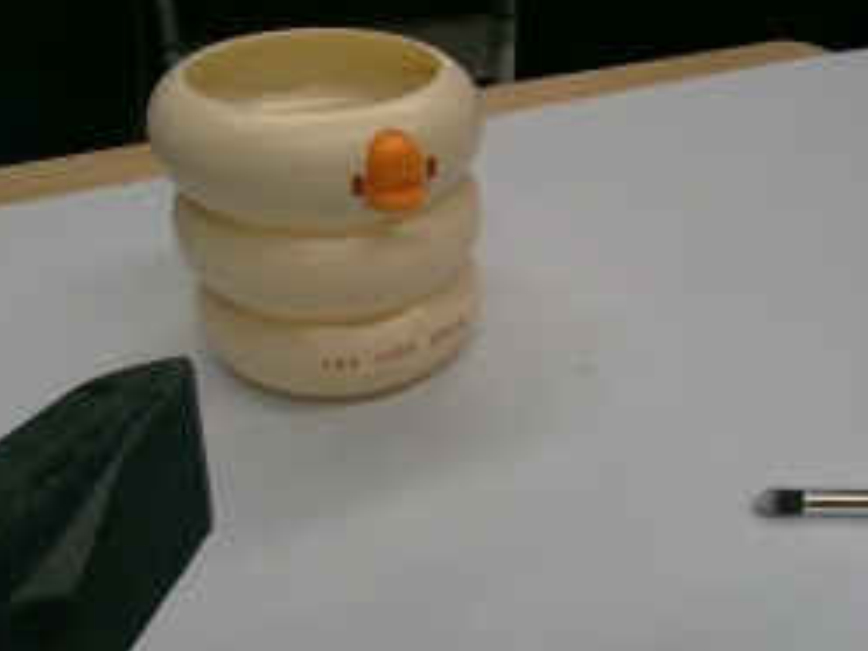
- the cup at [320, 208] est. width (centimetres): 9.7
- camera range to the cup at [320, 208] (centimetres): 21.0
